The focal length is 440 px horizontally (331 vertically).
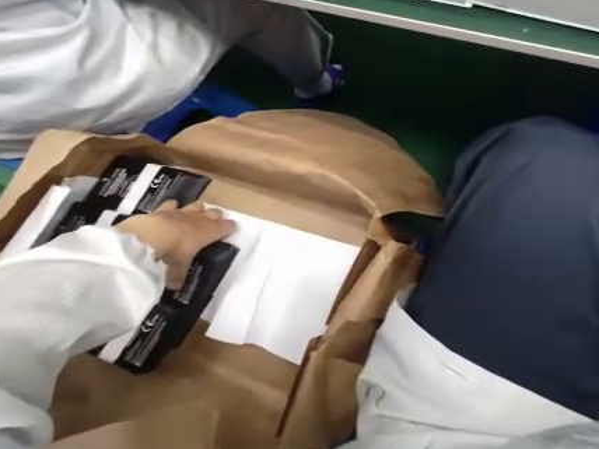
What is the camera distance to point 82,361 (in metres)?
0.596

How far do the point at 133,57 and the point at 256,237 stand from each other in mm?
330

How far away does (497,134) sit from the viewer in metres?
0.334

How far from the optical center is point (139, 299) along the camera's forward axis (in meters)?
0.400

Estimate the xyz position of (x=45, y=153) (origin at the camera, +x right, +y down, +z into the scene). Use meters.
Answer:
(-0.247, -0.100, 0.481)

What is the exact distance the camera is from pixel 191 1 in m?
0.569

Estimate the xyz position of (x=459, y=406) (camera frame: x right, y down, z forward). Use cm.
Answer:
(11.9, 16.9, 35.5)

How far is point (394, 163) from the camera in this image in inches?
21.19

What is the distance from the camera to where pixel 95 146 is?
0.557 m

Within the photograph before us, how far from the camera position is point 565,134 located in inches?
11.93

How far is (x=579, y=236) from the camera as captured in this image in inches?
11.85

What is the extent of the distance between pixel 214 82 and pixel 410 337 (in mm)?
871

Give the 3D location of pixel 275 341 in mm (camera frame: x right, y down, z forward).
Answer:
(-19, 162, 560)

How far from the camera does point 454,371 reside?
1.178 ft

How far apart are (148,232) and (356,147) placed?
0.244m
